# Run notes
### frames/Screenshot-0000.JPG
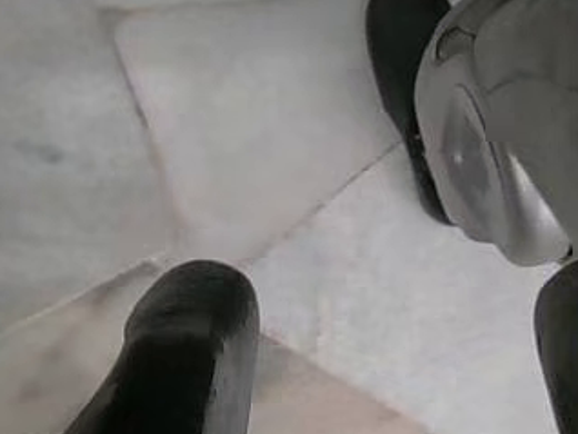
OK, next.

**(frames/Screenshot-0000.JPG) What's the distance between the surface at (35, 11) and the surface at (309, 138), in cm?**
23.8

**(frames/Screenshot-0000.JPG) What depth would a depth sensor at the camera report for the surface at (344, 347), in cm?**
63.4

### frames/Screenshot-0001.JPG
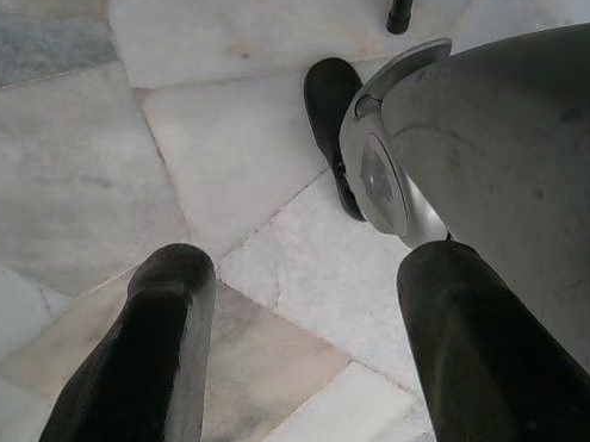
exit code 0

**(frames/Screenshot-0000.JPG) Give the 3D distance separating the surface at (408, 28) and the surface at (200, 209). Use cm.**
22.5

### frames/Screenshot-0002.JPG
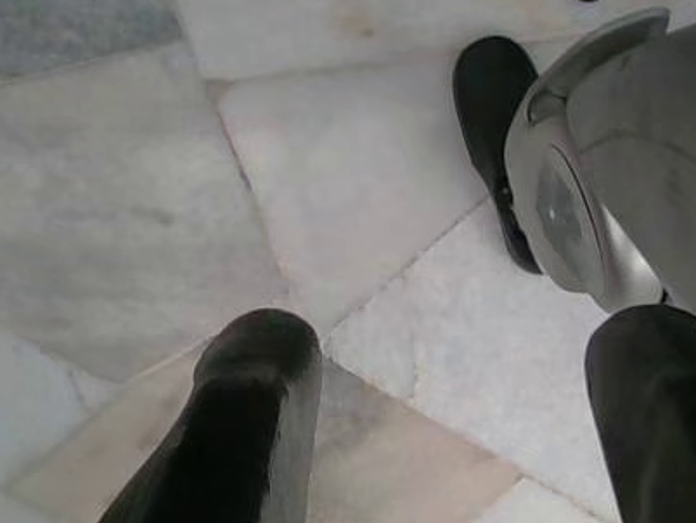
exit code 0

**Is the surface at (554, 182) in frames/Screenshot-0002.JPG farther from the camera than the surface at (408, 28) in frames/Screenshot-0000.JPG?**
No.

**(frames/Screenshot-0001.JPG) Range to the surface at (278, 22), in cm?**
56.7

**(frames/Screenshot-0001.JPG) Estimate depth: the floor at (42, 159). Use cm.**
60.8

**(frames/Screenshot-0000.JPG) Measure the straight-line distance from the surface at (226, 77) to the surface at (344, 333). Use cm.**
23.7

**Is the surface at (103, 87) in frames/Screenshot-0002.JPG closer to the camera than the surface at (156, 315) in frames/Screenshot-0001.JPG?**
No.

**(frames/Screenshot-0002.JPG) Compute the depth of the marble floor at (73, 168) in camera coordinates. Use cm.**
64.5

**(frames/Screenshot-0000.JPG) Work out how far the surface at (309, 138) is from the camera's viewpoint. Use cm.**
59.8

